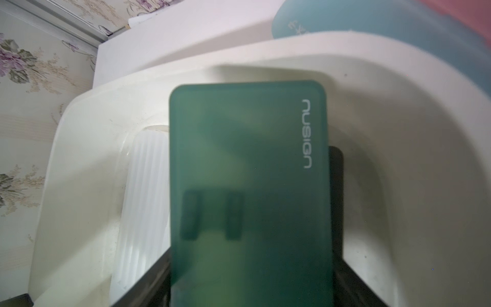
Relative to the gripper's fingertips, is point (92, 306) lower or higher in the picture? lower
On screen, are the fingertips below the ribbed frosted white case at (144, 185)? yes
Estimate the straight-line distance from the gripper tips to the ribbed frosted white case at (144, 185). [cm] 20.1 cm
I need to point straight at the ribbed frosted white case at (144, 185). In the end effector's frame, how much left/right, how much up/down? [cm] left 14.5 cm, down 5.5 cm
